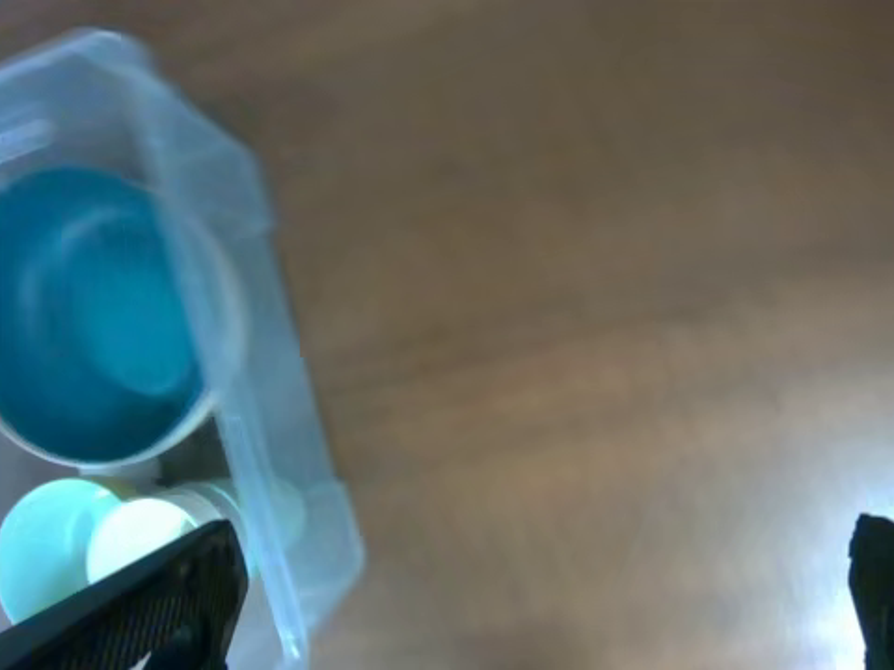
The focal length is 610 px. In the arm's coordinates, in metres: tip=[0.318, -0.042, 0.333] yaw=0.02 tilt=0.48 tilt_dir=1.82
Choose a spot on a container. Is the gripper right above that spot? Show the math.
Container: pixel (77, 105)
Where the gripper would land: (593, 402)
Offset right in the picture: about -0.318 m
Offset up in the picture: about 0.188 m
Picture right, in the arm's axes = (cos(yaw), sin(yaw)) = (cos(0.02), sin(0.02)) = (1.000, 0.020)
Picture up, in the arm's axes = (-sin(yaw), cos(yaw)) = (-0.020, 1.000)
Move = offset right * picture right + offset up * picture up = -0.318 * (1.000, 0.020) + 0.188 * (-0.020, 1.000) = (-0.322, 0.182) m
New position = tip + move = (0.318, -0.042) + (-0.322, 0.182) = (-0.004, 0.140) m
Distance to move = sqrt((-0.322)^2 + 0.182^2) = 0.370 m
Lined up (within 0.02 m)? 0.370 >= 0.02, so no
